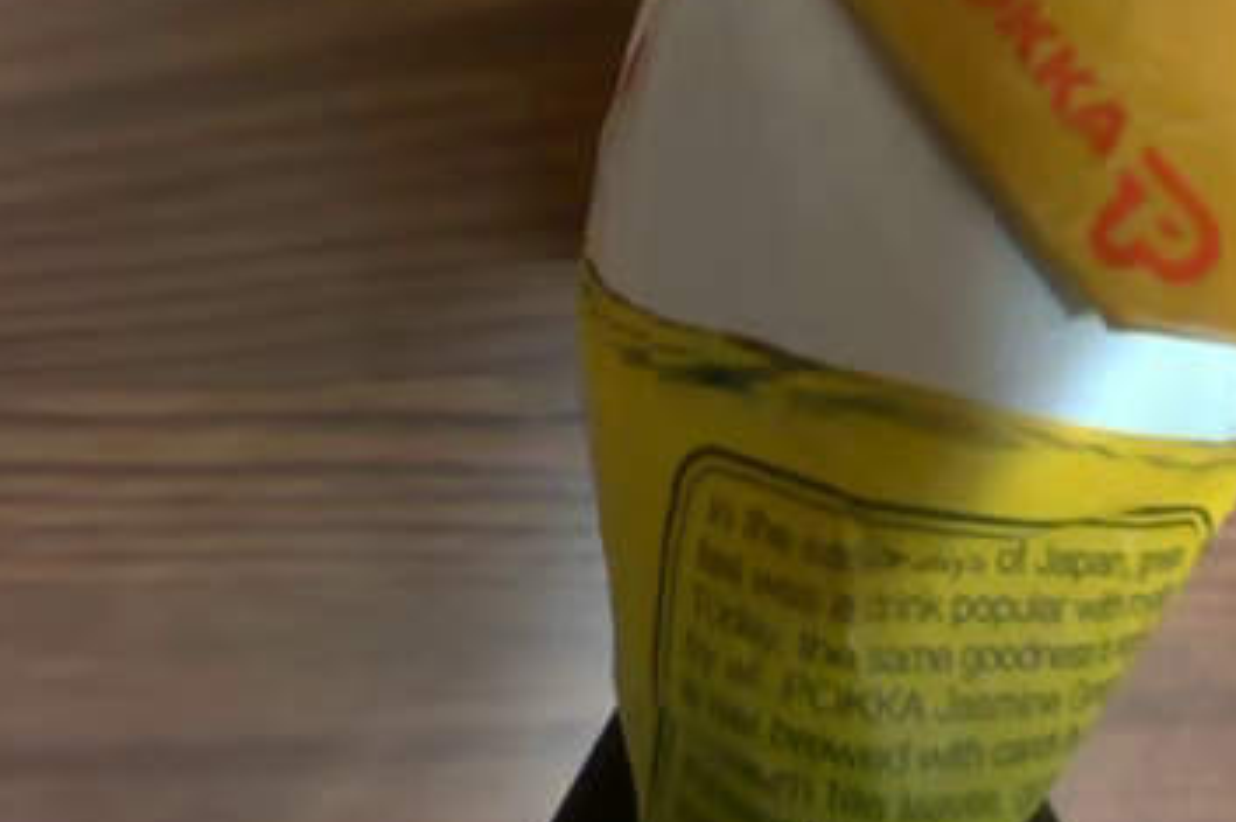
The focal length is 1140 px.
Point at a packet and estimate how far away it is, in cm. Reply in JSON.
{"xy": [1024, 138], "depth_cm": 5.2}
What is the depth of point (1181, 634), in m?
0.224
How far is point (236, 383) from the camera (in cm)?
18.6
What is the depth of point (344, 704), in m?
0.212
